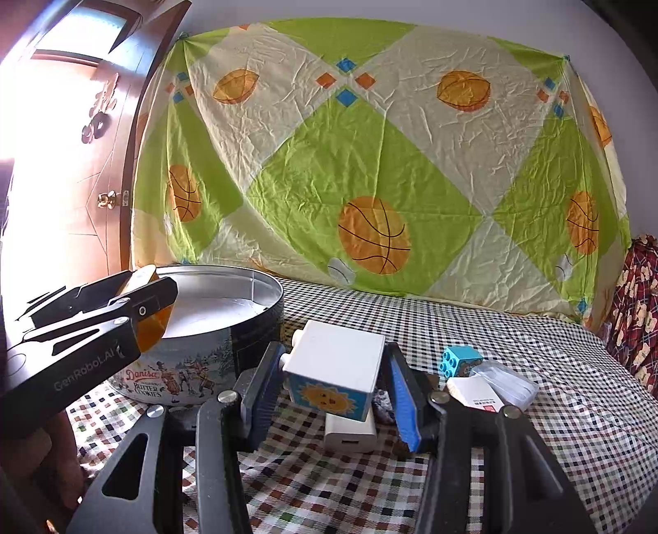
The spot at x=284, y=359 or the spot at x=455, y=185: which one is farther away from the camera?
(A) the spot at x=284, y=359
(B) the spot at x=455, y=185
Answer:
B
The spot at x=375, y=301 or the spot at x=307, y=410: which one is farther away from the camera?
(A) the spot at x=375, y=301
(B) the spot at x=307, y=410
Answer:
A
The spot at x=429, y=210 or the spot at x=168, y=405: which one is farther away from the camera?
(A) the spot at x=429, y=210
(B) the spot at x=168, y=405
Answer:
A
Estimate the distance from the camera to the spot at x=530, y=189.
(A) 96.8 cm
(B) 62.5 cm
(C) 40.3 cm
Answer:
C
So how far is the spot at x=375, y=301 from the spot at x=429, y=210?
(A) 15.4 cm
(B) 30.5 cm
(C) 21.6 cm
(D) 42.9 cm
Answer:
C
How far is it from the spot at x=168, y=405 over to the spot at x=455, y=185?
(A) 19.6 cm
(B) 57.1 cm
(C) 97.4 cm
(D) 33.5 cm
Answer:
B
